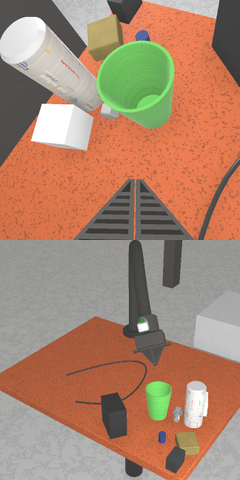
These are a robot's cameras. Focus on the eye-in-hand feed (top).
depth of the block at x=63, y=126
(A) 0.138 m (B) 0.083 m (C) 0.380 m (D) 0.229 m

D

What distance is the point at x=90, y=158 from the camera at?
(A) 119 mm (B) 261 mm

B

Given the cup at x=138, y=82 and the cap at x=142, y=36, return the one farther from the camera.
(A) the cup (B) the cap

B

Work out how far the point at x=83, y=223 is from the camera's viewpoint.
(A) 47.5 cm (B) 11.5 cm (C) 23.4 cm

C

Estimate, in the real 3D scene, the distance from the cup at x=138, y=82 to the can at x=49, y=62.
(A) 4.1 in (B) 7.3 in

A

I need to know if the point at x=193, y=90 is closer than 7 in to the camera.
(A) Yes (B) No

B

